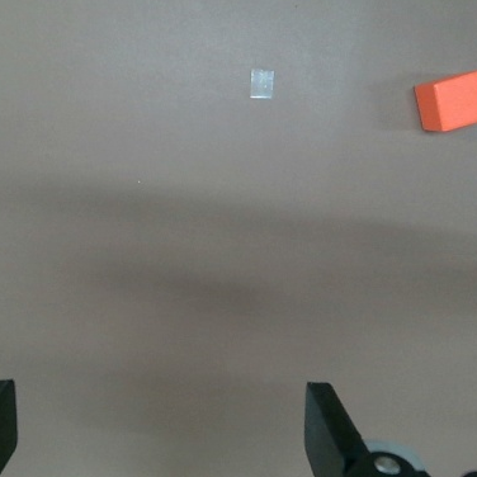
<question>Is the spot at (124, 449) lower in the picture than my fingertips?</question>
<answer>Yes.</answer>
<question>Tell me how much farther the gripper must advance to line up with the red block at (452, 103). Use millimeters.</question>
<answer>327 millimeters.</answer>
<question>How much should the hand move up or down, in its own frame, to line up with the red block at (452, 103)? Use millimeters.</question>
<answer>Move the gripper 136 millimeters up.</answer>
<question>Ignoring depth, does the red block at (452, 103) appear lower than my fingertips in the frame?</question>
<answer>No.</answer>
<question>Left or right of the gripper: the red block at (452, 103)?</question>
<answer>The answer is right.</answer>
